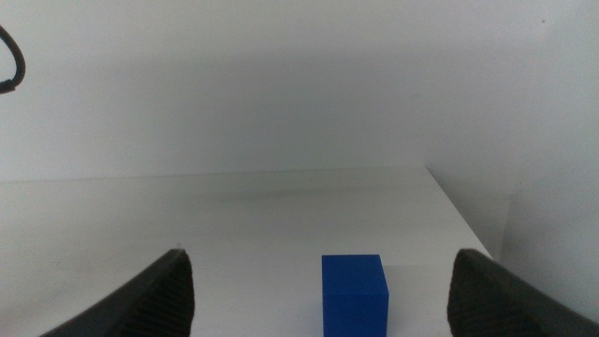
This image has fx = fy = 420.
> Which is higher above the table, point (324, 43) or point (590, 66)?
point (324, 43)
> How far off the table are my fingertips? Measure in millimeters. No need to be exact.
189
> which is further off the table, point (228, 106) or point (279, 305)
point (228, 106)
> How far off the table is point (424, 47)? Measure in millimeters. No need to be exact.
181
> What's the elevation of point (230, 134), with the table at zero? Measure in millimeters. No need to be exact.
65
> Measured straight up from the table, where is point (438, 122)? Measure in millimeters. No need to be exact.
71
